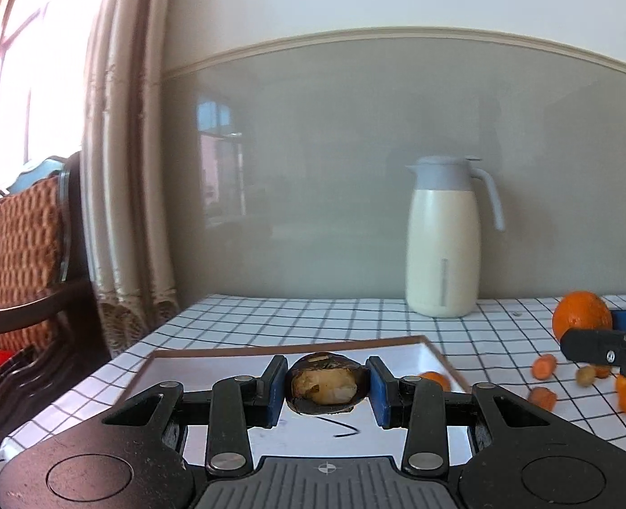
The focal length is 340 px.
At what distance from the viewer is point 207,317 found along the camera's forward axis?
0.59 m

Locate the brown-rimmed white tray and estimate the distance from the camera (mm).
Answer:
[220,369], 363 mm

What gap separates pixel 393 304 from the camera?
61.1cm

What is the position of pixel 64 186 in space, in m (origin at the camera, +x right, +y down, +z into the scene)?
(-0.612, -0.180, 0.655)

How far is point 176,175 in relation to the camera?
727mm

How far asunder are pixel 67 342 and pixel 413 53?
3.294 feet

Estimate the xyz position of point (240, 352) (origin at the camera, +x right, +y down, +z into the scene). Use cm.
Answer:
(-8.3, 11.0, 36.7)

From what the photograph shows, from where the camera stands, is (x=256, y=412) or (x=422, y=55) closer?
(x=256, y=412)

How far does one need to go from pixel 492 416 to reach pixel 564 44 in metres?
0.83

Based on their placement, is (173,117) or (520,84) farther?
(173,117)

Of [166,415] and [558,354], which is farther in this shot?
[558,354]

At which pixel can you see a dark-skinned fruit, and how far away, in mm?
(326, 389), 123 mm

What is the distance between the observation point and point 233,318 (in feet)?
1.93

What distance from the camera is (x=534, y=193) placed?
0.56 metres

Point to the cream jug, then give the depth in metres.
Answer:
(444, 238), 0.509 metres

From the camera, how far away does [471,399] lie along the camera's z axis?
3.44 inches

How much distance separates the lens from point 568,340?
0.14 metres

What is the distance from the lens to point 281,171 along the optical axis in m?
0.67

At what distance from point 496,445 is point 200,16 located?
943 mm

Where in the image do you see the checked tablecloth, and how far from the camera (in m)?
[283, 319], 0.576 m

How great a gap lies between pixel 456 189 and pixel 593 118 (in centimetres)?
42.1
